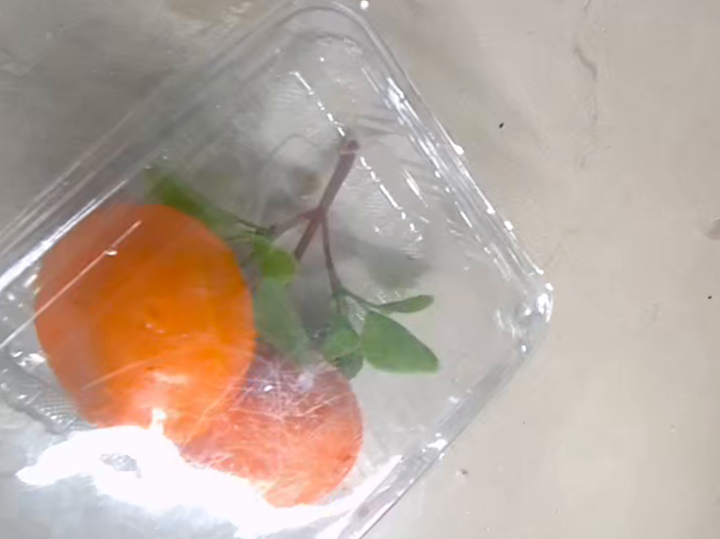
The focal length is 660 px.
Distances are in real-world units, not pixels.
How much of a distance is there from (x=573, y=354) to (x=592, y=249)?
53 millimetres

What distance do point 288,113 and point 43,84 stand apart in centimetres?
6.8

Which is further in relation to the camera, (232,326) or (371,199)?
(371,199)

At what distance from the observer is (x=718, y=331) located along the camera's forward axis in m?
0.349

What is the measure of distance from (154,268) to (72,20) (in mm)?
75

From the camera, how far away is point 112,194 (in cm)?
23.3

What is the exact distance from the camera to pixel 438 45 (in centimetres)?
24.5

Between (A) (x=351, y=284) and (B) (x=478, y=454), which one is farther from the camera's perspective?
(B) (x=478, y=454)

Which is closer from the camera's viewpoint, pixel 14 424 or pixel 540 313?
pixel 14 424

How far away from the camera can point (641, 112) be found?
0.928ft

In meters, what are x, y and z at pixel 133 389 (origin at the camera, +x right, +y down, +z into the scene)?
(-0.056, 0.030, 0.190)

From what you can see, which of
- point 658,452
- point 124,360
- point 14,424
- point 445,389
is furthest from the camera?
point 658,452

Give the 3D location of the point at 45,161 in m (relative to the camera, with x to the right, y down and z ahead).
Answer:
(-0.088, -0.029, 0.225)

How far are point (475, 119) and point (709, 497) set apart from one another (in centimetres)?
30.8

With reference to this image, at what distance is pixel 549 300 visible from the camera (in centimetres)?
30.2

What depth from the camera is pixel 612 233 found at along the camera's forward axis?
0.302 m

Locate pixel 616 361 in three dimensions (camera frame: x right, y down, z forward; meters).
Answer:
(0.137, 0.046, 0.329)

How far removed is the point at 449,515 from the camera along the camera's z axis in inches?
12.84

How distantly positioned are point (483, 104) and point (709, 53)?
0.120 metres

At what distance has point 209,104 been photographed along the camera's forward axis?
231mm

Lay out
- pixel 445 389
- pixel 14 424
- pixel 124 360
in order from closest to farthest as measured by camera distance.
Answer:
pixel 124 360 → pixel 14 424 → pixel 445 389

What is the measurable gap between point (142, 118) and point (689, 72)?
0.226m

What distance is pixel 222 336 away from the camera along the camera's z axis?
19.3 centimetres
